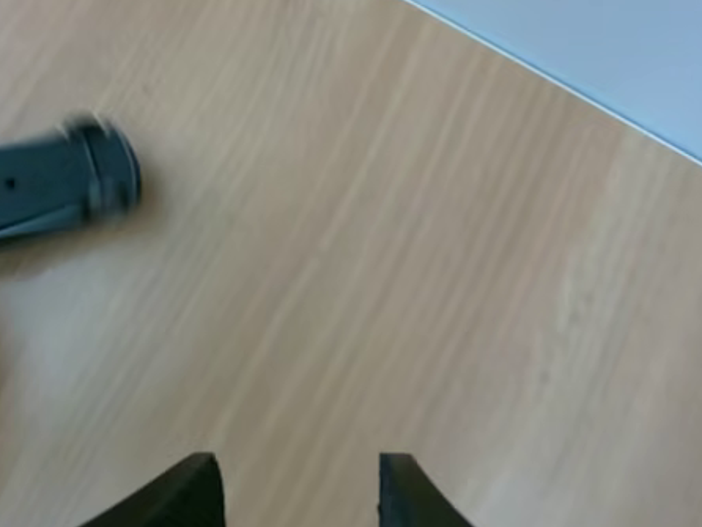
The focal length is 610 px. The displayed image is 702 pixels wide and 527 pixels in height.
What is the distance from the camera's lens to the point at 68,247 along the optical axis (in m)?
0.20

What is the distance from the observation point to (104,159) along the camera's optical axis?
18.8cm

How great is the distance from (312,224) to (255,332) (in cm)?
4.0

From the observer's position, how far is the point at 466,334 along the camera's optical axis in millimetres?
200

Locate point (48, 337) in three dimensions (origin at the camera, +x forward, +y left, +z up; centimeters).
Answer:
(19.0, 9.4, -2.3)

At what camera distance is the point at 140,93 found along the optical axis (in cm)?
20.8

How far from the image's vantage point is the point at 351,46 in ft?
0.71

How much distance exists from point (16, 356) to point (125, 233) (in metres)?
0.05

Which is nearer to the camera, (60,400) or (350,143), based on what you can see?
(60,400)

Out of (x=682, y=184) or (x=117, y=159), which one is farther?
(x=682, y=184)

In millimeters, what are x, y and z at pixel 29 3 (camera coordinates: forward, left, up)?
(211, 106, 85)

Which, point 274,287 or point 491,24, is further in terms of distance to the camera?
point 491,24

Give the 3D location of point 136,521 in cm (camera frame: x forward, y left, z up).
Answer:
(8.4, 3.0, -3.6)

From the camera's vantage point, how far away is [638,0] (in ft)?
0.75

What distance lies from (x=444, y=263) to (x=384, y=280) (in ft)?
0.07

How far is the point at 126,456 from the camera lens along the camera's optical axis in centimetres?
18.4

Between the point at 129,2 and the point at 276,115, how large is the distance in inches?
2.46

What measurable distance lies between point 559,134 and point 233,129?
0.11 meters

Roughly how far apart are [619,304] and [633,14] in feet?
0.36

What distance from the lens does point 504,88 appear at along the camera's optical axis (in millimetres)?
219

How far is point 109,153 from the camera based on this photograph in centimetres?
18.9
